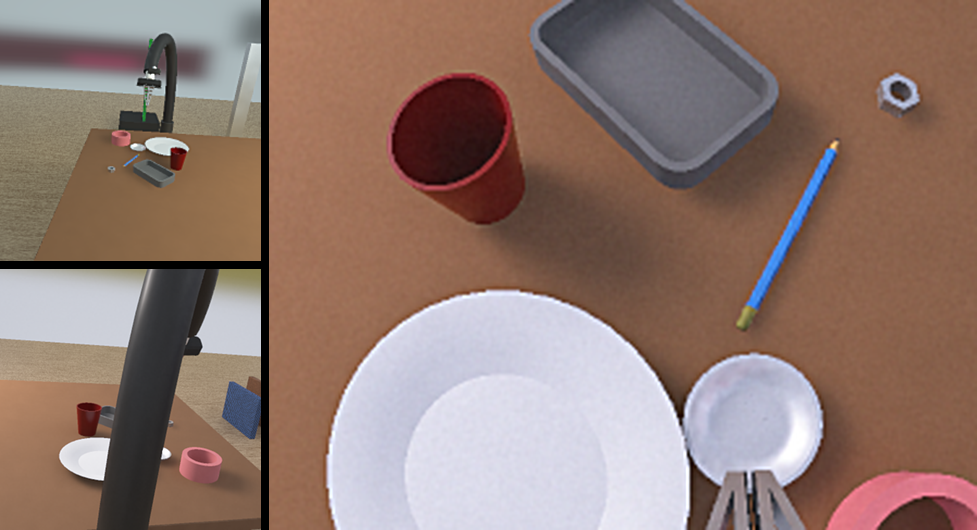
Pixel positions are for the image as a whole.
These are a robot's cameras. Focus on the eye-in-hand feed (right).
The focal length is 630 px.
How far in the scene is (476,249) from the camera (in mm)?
404

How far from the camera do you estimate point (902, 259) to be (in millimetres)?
378

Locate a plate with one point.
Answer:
(508, 479)

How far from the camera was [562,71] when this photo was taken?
40.4cm

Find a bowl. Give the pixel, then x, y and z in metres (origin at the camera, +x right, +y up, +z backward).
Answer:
(754,418), at (0.075, -0.090, -0.355)

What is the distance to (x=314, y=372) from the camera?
0.390 meters

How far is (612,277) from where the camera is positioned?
1.281 ft

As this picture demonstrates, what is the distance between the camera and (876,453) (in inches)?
13.62

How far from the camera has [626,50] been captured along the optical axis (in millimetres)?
434

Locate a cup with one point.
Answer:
[458, 145]

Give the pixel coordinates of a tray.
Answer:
(654, 74)

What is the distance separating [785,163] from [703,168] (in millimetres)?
59

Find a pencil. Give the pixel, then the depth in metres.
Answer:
[787, 239], 0.381 metres

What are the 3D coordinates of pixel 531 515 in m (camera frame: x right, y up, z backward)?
(-0.056, -0.146, -0.350)

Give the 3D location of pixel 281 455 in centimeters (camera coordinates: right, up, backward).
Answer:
(-23.6, -12.4, -37.6)

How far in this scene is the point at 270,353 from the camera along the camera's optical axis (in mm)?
397

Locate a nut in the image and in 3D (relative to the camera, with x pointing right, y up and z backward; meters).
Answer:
(902, 89), at (0.195, 0.127, -0.407)
